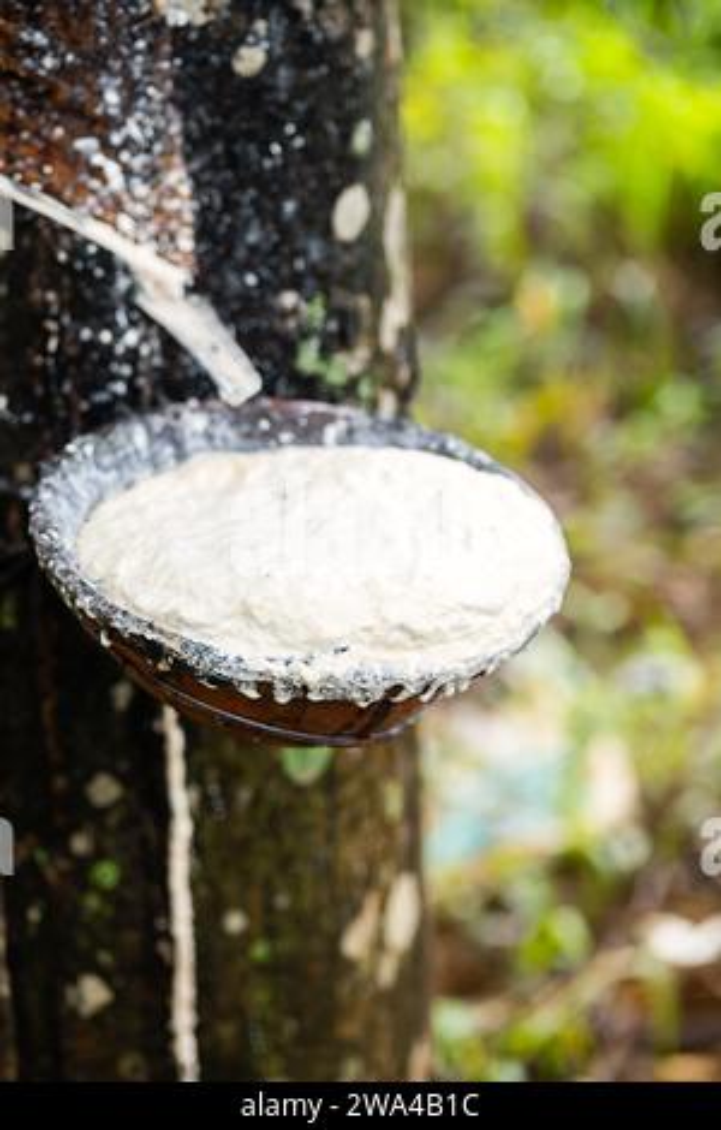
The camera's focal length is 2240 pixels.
**Question:** Find out if the latex collecting bowl is farther than 1 m from the camera
a) Yes
b) No
**Answer:** b)

**Question:** Based on this photo, what's the distance between the latex collecting bowl @ (x=205, y=664) and the spot at (x=44, y=191)?
a) 0.099 m
b) 0.168 m
**Answer:** b)

**Question:** camera to the spot at (x=337, y=583) distance pls
a) 0.339 m
b) 1.085 m
c) 1.941 m
d) 0.606 m
**Answer:** d)

**Question:** Distance of the spot at (x=157, y=376) from the lens?
a) 0.212 m
b) 0.682 m
c) 1.225 m
d) 0.380 m
**Answer:** b)

**Question:** how far is the spot at (x=157, y=376) from the spot at (x=337, y=583) in real life
a) 0.113 m
b) 0.039 m
c) 0.067 m
**Answer:** a)

**Question:** Tell me the distance between the camera and the spot at (x=527, y=604).
a) 0.391 m
b) 0.926 m
c) 0.602 m
**Answer:** c)

**Question:** distance from camera to the spot at (x=44, y=191)?
a) 0.646 m
b) 0.908 m
c) 0.459 m
d) 0.326 m
**Answer:** a)

